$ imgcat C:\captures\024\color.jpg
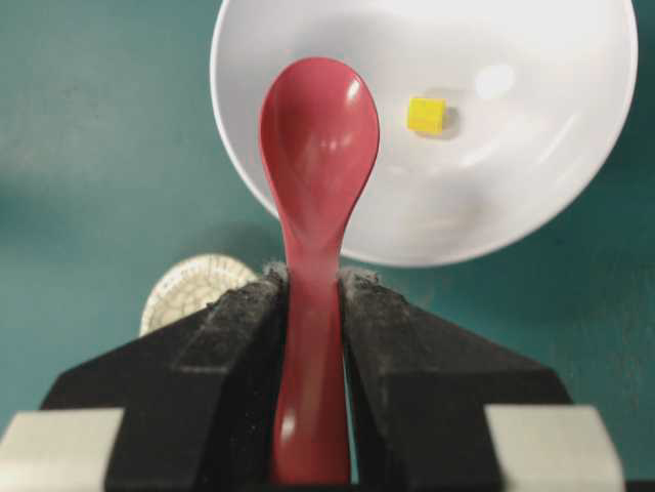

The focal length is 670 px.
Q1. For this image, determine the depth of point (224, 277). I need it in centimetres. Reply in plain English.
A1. It's roughly 28.2 cm from the lens.

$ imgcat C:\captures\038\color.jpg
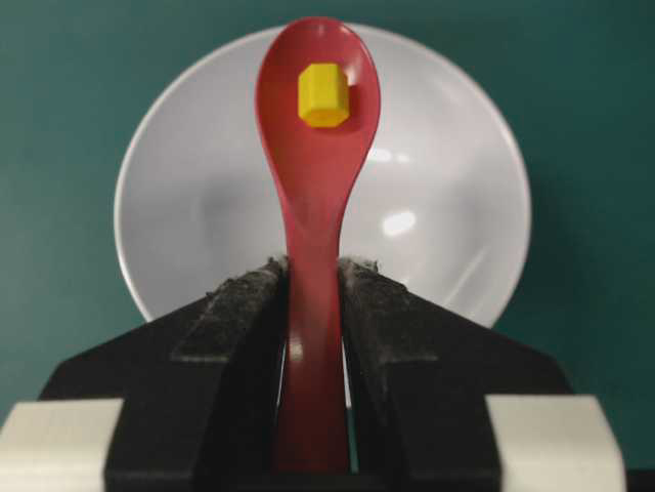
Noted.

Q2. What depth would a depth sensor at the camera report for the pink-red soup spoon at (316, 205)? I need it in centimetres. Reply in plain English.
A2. Estimated at 16.7 cm.

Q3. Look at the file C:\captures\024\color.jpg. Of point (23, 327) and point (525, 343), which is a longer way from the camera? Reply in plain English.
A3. Point (23, 327) is further away.

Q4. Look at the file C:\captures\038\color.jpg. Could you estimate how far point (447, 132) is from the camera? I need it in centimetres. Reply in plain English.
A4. Roughly 28.5 cm.

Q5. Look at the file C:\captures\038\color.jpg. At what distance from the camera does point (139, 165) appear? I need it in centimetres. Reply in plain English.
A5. Maybe 25.8 cm.

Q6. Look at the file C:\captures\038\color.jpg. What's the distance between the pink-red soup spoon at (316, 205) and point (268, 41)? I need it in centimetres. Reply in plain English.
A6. Looks like 13.4 cm.

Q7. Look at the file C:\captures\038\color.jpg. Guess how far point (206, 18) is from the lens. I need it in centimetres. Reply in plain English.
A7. It's roughly 35.3 cm from the lens.

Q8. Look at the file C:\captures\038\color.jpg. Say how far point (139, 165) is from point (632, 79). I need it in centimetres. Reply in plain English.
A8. About 25.0 cm.

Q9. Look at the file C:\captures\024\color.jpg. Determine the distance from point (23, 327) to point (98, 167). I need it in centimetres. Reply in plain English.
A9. My estimate is 8.7 cm.

